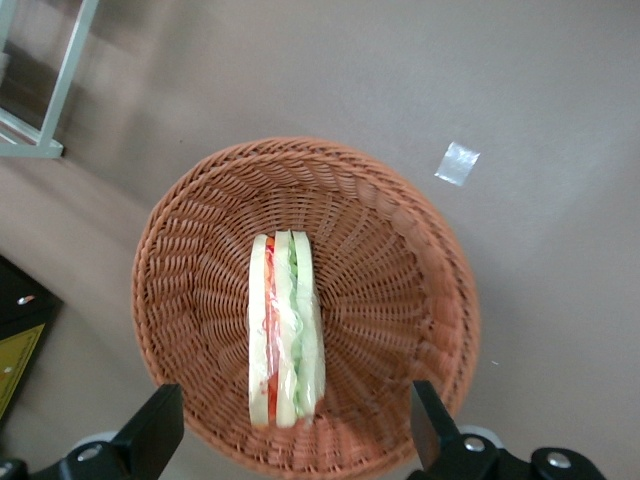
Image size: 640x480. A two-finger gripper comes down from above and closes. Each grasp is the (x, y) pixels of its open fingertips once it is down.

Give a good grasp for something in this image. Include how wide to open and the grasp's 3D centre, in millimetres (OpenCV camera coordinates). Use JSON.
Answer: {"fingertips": [[241, 376], [330, 362]], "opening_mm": 67, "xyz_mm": [-27, 86, 269]}

